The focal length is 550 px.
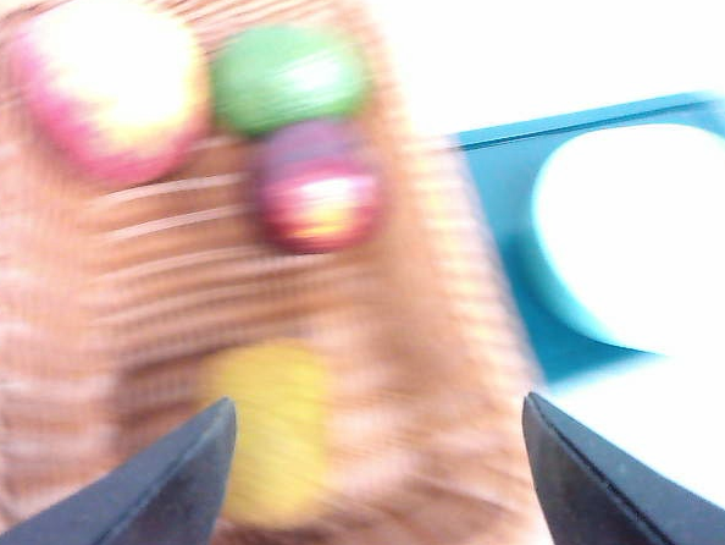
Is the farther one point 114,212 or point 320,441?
point 114,212

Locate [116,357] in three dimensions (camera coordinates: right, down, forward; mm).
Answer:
(-109, 38, 250)

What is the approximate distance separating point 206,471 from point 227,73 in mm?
205

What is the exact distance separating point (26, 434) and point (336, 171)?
0.150 meters

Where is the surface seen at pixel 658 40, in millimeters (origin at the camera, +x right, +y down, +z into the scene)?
(211, -165, 392)

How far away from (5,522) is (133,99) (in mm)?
159

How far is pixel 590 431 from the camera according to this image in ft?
0.330

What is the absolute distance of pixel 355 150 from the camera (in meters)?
0.243

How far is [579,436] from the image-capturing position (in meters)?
0.098

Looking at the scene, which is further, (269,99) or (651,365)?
(651,365)

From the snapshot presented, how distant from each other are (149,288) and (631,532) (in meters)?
0.235

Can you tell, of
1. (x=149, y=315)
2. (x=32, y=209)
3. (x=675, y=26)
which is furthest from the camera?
(x=675, y=26)

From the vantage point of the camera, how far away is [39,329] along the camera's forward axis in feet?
0.716

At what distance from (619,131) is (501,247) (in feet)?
0.410

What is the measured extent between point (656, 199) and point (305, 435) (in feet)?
0.804

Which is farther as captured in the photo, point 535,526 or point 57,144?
point 57,144

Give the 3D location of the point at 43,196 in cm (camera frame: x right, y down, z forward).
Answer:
(-13.6, -3.3, 24.3)

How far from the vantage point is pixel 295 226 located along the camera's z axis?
244 mm

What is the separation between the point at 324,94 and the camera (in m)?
0.255

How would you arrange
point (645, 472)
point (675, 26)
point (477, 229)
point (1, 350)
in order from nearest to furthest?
point (645, 472), point (1, 350), point (477, 229), point (675, 26)

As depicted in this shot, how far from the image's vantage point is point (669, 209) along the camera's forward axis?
31.6cm

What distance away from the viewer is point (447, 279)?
0.242 m

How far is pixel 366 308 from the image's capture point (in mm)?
276
